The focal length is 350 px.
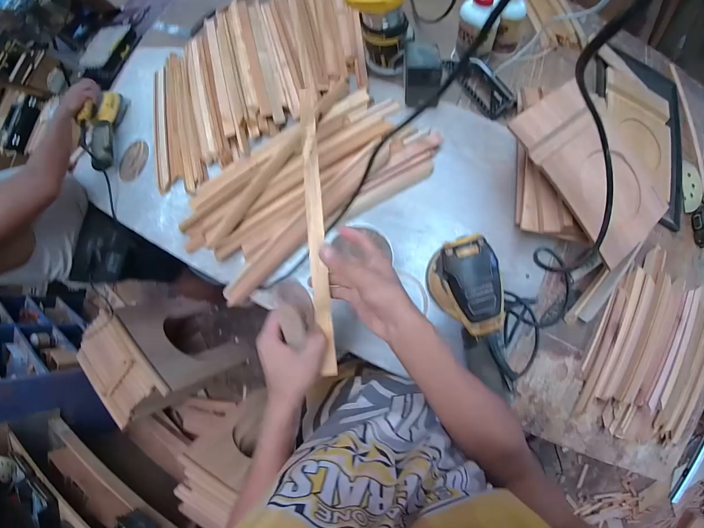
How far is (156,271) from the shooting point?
918 mm

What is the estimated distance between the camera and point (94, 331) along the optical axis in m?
0.995

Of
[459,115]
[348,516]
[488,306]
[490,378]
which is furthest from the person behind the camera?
[459,115]

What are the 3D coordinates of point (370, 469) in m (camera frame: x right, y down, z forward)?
(0.018, 0.196, 0.291)

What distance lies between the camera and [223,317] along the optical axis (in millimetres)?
1518

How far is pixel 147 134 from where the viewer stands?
0.707 m

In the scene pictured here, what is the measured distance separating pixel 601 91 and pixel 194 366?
4.607 feet

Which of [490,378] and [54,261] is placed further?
[54,261]

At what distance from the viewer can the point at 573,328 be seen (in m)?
0.508

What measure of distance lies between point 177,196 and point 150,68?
424 mm

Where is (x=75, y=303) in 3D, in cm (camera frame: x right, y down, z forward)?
(-164.8, 21.6, 158.2)

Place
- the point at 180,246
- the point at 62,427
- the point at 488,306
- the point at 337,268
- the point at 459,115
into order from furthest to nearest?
1. the point at 62,427
2. the point at 180,246
3. the point at 459,115
4. the point at 488,306
5. the point at 337,268

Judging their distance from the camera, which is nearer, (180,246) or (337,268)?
(337,268)

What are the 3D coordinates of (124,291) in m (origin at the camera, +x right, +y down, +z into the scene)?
(-1.319, 0.146, 1.707)

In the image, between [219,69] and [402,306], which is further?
[219,69]

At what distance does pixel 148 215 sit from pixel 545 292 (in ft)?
2.696

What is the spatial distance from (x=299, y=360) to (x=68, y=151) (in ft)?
2.155

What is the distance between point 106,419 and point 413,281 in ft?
4.007

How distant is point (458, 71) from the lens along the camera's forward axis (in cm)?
57.8

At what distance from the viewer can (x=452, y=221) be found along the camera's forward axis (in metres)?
0.568

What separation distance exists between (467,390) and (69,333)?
5.631 feet

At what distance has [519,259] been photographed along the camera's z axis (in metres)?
0.536

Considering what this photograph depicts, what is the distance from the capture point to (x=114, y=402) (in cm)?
97.0
